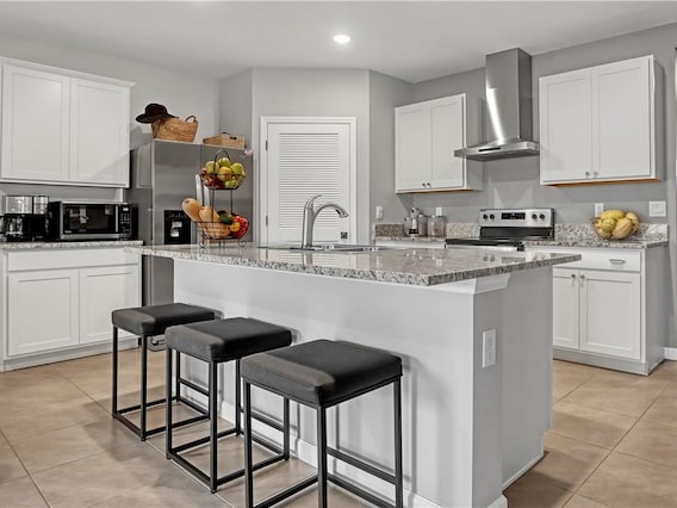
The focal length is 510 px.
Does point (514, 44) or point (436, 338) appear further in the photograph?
point (514, 44)

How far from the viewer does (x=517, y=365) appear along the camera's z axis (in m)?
2.02

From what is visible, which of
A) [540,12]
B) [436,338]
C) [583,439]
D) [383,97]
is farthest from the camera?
[383,97]

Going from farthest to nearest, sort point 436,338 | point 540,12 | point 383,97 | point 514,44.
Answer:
1. point 383,97
2. point 514,44
3. point 540,12
4. point 436,338

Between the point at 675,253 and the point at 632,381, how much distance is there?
3.87ft

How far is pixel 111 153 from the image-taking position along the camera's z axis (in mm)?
4426

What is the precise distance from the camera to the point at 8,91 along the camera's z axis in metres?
3.91

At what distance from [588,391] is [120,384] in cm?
307

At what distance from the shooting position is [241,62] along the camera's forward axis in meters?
4.89

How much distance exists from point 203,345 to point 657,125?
3.72 m

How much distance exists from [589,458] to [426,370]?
110 cm

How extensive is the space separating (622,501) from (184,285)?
249 centimetres

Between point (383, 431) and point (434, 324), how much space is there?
1.63ft

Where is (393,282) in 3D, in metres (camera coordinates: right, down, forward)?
(0.15, 0.08, 1.41)

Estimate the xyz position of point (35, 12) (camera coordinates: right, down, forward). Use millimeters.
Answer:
(-2195, -1748, 3745)

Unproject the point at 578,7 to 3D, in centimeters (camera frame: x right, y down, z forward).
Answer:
(172, -176, 358)

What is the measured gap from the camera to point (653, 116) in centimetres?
371

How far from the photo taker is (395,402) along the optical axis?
174 centimetres

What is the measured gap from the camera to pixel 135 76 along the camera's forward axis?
16.0 feet

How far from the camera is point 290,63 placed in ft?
16.1

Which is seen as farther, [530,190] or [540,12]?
[530,190]

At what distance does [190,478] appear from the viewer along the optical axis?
2153 mm

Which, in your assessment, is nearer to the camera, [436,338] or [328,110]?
[436,338]
